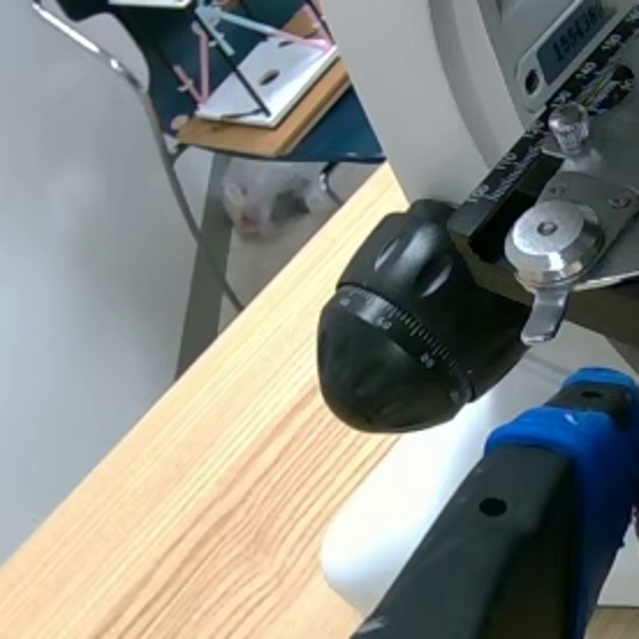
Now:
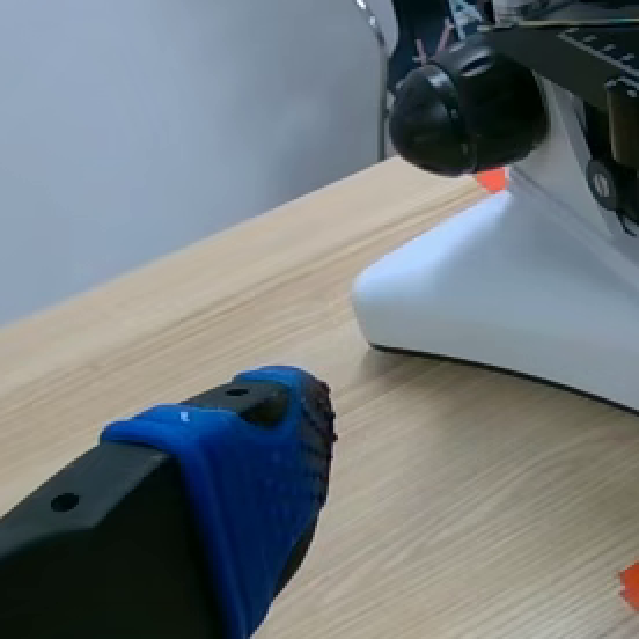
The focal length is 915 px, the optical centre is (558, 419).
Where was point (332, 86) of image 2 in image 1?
[93, 143]
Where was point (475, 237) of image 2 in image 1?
[470, 452]
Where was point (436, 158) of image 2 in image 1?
[411, 415]
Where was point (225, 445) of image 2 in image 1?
on the gripper
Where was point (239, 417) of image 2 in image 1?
on the gripper
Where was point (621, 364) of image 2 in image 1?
out of view
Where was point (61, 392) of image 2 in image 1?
out of view
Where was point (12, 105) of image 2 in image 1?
out of view
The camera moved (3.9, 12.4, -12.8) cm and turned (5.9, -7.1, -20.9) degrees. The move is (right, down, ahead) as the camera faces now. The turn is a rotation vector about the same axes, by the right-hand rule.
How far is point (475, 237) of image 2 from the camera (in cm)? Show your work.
In image 1: (470, 452)
Lens distortion: small
With the camera's turn undone = (470, 452) rotated by (-5.9, 7.1, 20.9) degrees = (558, 531)
Parallax in y = 531 − 237 = 294 px
Pixels from centre = 531 − 419 = 112 px
Depth = (focal length × move down − pixels from centre × move ahead) ÷ parallax = (915 × 12.4 − 112 × (-12.8)) ÷ 294 = (11346 − (-1433.6)) ÷ 294 = 12779.6 ÷ 294 = 43.5 cm
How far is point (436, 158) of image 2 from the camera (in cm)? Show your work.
In image 1: (411, 415)
Lens distortion: small
With the camera's turn undone = (411, 415) rotated by (-5.9, 7.1, 20.9) degrees = (517, 476)
Parallax in y = 476 − 158 = 318 px
Pixels from centre = 476 − 419 = 57 px
Depth = (focal length × move down − pixels from centre × move ahead) ÷ parallax = (915 × 12.4 − 57 × (-12.8)) ÷ 318 = (11346 − (-729.6)) ÷ 318 = 12075.6 ÷ 318 = 38.0 cm
